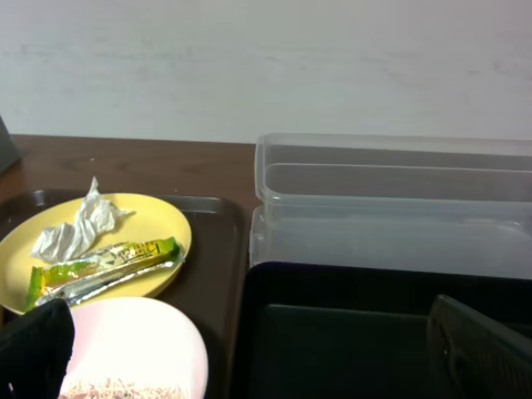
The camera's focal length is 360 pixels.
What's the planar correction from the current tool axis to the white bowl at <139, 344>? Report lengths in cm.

Go 7.4 cm left and 12.7 cm down.

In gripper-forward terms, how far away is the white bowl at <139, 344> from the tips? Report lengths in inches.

4.5 in or so.

